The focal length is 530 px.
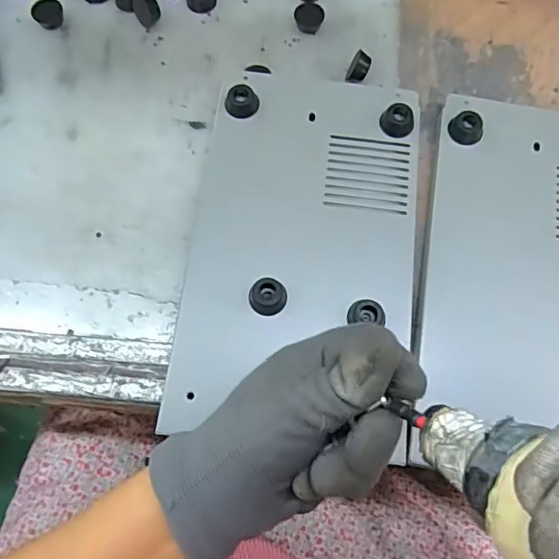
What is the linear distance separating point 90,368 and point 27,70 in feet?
0.834

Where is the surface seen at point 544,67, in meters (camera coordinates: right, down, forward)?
(0.220, -0.176, 0.436)

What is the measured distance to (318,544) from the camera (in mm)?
428

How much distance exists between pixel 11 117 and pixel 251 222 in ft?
0.708

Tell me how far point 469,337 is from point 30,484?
0.374 metres

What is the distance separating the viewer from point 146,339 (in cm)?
36.9

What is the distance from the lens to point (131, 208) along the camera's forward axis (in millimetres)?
399

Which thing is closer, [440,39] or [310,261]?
[310,261]

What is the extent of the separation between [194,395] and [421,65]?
1.038ft

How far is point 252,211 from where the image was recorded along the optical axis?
384 millimetres

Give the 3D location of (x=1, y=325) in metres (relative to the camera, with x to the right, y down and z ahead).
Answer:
(-0.192, 0.031, 0.372)

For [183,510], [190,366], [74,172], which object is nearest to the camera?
[183,510]

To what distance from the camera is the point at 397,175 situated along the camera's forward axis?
1.281 ft

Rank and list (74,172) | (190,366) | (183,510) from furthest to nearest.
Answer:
1. (74,172)
2. (190,366)
3. (183,510)

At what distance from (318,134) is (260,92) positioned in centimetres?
5.7

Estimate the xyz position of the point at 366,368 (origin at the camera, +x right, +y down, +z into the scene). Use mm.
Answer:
(39, 39, 239)

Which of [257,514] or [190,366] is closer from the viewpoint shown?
[257,514]

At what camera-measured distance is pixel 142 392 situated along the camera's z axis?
1.170ft

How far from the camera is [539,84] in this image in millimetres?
432

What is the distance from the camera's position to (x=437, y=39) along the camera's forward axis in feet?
1.447

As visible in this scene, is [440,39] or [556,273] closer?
[556,273]

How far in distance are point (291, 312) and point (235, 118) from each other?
6.11 inches

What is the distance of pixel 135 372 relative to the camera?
360 millimetres
